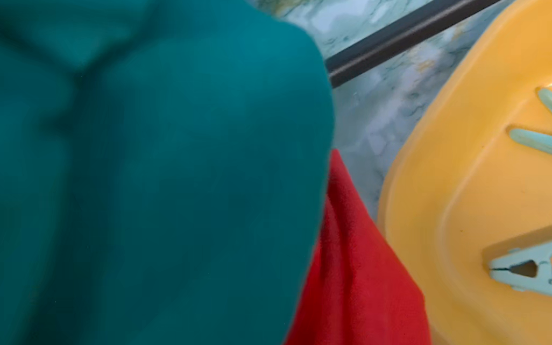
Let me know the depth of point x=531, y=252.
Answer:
0.156 meters
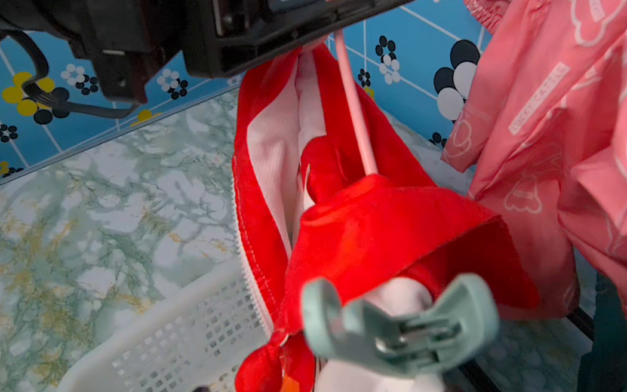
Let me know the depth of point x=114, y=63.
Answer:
0.128 meters
